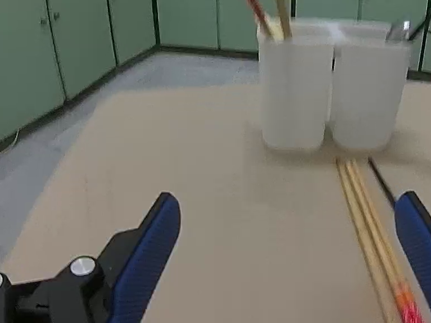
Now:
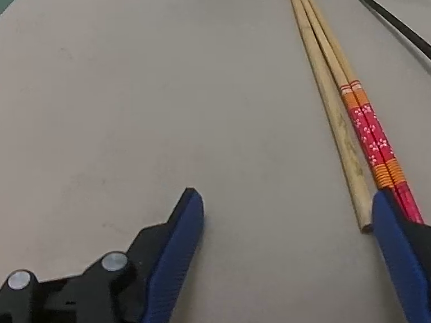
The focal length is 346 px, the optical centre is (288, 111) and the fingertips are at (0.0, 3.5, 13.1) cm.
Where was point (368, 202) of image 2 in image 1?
out of view
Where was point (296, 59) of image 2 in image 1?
[352, 257]
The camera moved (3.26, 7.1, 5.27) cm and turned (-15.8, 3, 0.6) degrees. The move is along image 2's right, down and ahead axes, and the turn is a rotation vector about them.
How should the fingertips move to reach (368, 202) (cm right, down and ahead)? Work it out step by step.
In image 1: out of view, so can't triangulate
Depth ≈ 13.0 cm
Right of the camera ≈ 3.2 cm
Down from the camera ≈ 3.6 cm
Offset = (right, down, depth) − fingertips = (3.2, 3.6, 13.0) − (0.0, 3.5, 13.1) = (3.2, 0.1, -0.1) cm
Would the fingertips close on that exact spot? maybe
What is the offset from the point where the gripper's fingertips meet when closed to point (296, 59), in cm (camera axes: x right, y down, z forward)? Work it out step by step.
In image 1: (352, 257)
Lens distortion: too large to triangulate
Depth ≈ 20.5 cm
Right of the camera = (x − centre x) × depth / focal length = (296 − 288) × 20.5 / 346 = 0.5 cm
Down from the camera = (y − centre y) × depth / focal length = (59 − 111) × 20.5 / 346 = -3.1 cm
Offset = (right, down, depth) − fingertips = (0.5, -3.1, 20.5) − (0.0, 3.5, 13.1) = (0.5, -6.6, 7.4) cm
Would the fingertips close on that exact spot? no
